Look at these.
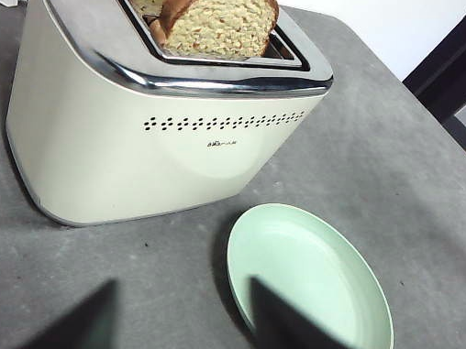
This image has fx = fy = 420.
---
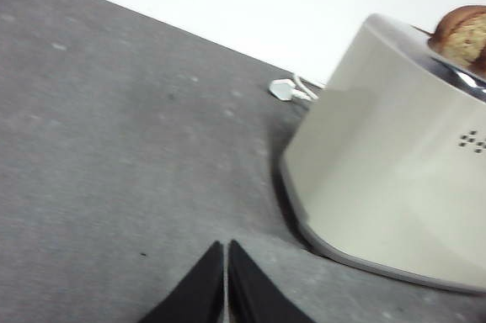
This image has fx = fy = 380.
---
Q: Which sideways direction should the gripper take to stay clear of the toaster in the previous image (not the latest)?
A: right
